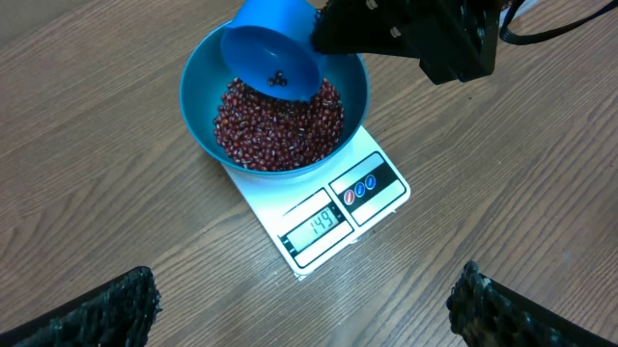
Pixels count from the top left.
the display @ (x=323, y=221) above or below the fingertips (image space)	Above
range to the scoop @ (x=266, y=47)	25 centimeters
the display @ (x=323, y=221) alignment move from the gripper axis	1 centimeter right; 11 centimeters down
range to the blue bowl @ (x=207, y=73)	30 centimeters
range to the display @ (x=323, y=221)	32 centimeters
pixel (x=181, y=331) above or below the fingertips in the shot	Below
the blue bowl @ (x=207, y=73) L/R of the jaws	Left
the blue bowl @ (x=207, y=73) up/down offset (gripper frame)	3 centimeters up
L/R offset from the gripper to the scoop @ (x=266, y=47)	3 centimeters left
